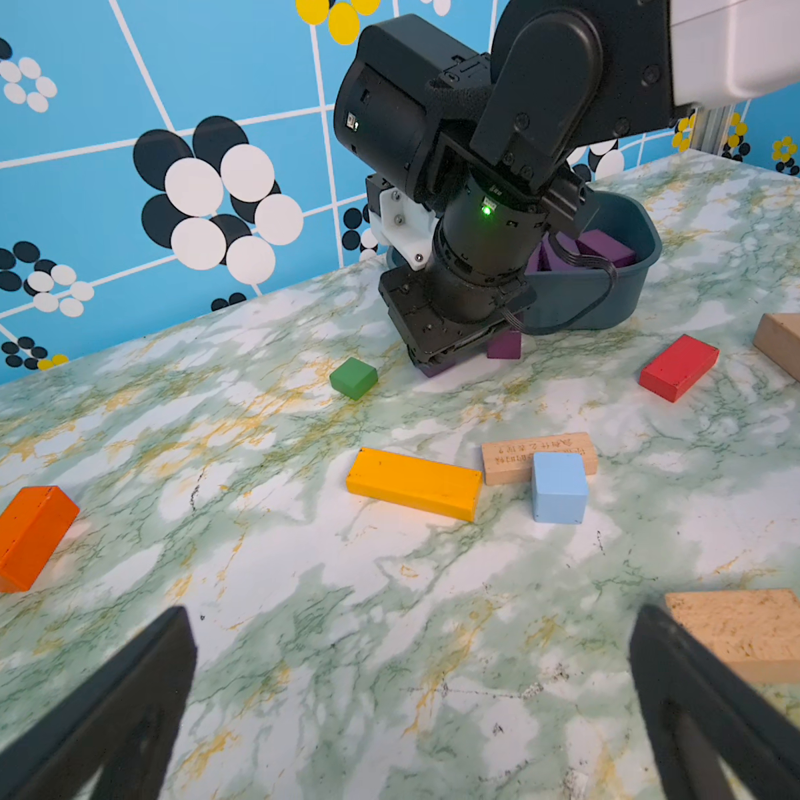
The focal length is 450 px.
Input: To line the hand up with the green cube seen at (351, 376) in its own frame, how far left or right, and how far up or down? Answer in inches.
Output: left 2, then down 4
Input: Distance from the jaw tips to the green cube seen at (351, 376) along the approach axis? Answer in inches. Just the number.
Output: 11
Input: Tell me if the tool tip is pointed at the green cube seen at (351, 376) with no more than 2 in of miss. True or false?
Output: False.
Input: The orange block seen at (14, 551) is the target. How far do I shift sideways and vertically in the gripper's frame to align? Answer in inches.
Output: left 10, then down 5
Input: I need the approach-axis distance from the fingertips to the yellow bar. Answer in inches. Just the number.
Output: 7
